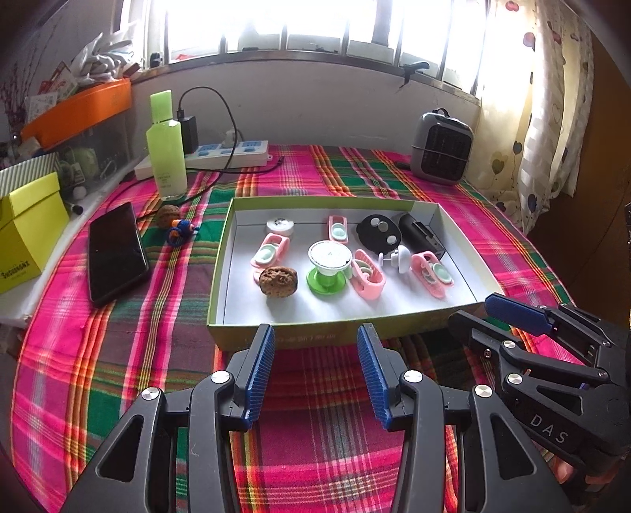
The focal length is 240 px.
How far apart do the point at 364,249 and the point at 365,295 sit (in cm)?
6.3

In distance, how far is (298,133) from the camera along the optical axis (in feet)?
1.709

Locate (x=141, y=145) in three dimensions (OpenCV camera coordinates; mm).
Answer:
(-434, -307, 433)

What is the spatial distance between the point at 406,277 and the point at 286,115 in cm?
47.6

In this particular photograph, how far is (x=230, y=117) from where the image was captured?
1.508 ft

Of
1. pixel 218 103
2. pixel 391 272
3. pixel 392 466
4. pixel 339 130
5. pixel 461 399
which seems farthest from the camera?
pixel 339 130

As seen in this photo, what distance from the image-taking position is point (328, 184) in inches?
13.58

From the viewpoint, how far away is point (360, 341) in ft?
0.365

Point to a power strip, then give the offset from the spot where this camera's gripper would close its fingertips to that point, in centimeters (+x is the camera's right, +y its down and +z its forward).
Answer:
[232, 154], offset (-13.1, -21.6, 20.9)

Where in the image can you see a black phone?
[116, 252]

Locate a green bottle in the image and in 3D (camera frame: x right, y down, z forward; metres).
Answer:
(165, 154), at (-0.193, -0.147, 0.245)

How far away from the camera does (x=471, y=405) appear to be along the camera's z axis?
6.0 cm

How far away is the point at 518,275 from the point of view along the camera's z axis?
24.4cm

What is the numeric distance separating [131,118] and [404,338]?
695mm

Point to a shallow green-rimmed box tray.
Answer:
(226, 252)

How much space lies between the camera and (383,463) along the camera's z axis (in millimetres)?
111

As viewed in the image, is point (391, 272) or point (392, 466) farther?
point (391, 272)

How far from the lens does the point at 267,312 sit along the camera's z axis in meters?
0.182

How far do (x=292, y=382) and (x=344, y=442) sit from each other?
0.053m

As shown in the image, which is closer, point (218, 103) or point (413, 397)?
point (413, 397)

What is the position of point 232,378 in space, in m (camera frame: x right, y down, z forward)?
(-0.029, 0.039, 0.076)

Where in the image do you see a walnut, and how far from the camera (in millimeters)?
[277, 279], 177 millimeters
